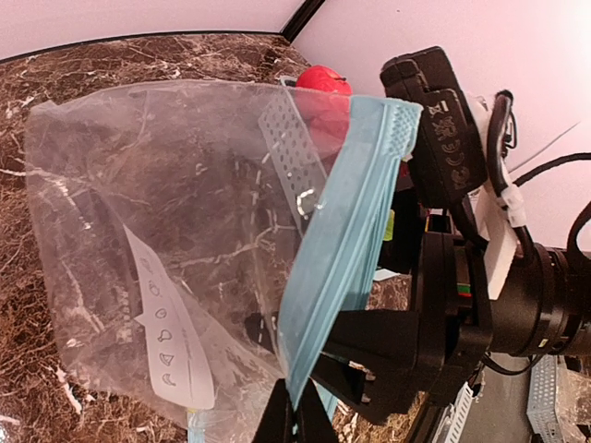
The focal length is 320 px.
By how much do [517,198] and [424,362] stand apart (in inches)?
2.32

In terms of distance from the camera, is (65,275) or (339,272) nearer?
(339,272)

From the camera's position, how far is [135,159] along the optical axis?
10.91 inches

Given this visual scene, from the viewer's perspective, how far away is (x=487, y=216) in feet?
0.375

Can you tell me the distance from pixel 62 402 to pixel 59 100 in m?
0.318

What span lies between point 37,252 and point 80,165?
0.090m

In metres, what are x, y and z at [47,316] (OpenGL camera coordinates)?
(-0.197, -0.077, -0.201)

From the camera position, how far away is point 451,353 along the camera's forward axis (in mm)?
95

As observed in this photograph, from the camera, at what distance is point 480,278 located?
0.355ft

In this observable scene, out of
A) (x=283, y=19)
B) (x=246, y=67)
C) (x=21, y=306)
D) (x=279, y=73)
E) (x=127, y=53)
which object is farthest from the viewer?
(x=283, y=19)

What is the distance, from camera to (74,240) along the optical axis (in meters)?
0.233

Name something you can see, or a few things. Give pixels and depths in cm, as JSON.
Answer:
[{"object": "bag", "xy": [186, 232], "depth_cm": 28.1}]

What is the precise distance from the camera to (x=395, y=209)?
0.178 meters

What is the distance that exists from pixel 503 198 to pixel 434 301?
1.72 inches

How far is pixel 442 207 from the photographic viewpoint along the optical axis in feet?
0.324

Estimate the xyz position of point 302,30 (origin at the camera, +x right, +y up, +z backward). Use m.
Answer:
(0.038, 0.499, -0.722)

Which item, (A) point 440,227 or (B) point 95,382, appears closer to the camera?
(A) point 440,227

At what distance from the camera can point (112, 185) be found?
26.0cm
